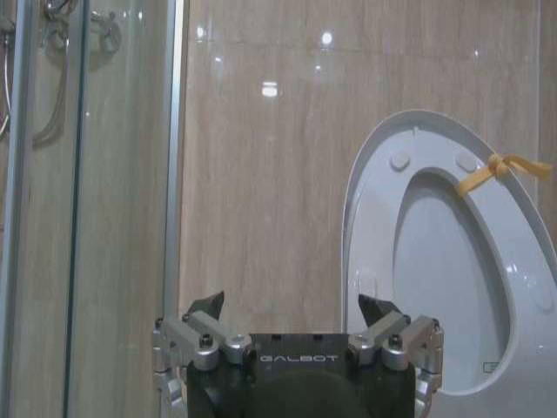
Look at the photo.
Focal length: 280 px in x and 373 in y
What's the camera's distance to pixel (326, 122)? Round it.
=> 33 in
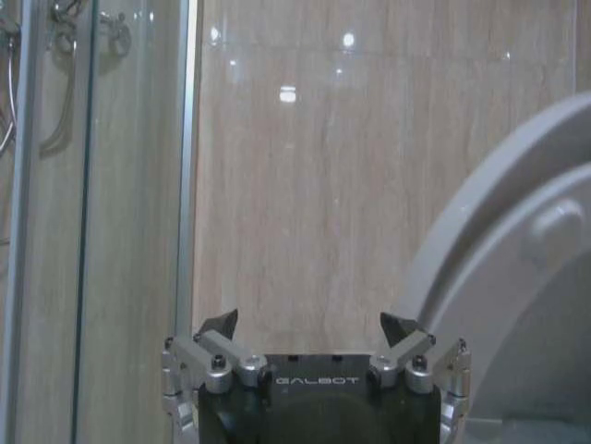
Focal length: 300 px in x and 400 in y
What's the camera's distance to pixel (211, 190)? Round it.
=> 32 in
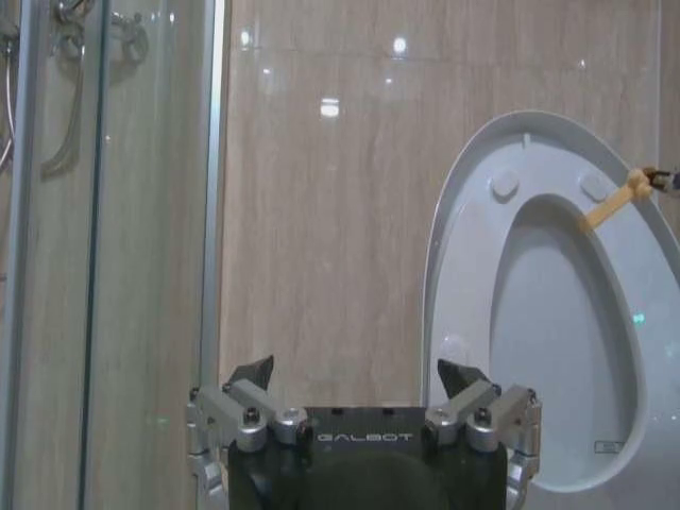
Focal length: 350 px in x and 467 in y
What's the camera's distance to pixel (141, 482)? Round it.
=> 23 in
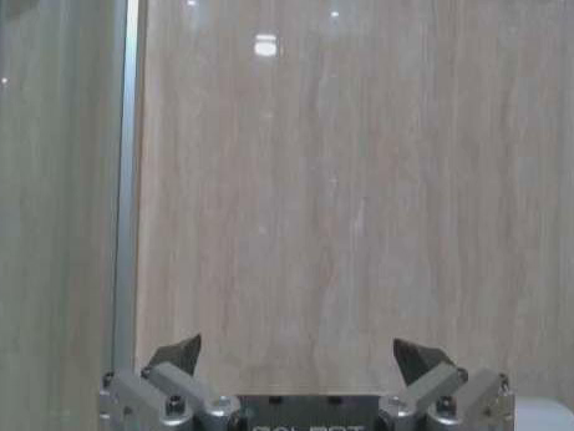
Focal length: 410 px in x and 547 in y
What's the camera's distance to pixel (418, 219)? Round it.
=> 32 in
